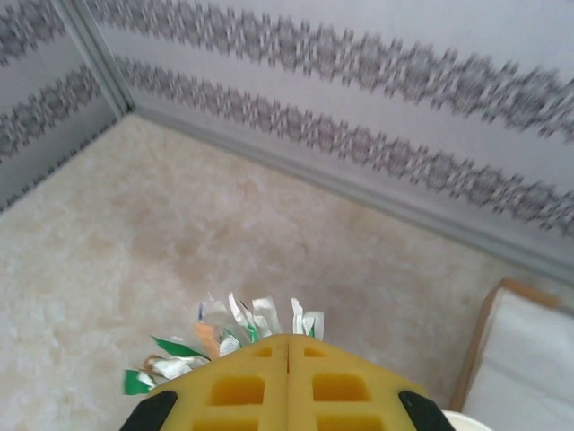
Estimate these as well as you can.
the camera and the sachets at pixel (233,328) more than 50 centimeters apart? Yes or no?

no

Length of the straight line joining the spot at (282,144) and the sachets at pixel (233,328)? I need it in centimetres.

~45.7 centimeters

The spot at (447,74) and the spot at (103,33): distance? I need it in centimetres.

~64.0 centimeters

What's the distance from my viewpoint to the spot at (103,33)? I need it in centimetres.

~67.9 centimeters

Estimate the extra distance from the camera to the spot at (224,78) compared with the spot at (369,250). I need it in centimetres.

~8.0 centimeters

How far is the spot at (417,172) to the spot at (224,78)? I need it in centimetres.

~34.8 centimeters

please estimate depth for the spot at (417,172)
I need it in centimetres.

~51.3 centimeters

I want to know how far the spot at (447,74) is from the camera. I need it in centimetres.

~39.1 centimeters

